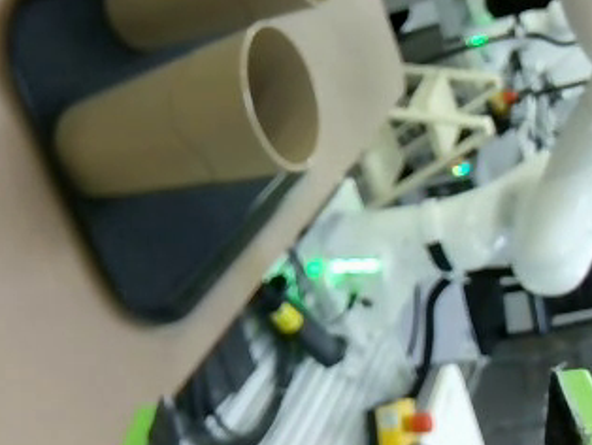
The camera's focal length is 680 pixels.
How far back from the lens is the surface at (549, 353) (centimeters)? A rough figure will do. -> 401 centimeters.
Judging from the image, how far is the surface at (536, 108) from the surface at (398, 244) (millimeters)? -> 1966 millimeters.
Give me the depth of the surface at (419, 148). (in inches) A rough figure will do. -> 94 inches.
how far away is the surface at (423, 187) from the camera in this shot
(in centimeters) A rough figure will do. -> 252 centimeters.
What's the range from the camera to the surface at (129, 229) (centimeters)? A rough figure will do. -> 49 centimeters.
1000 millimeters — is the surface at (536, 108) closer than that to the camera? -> No.
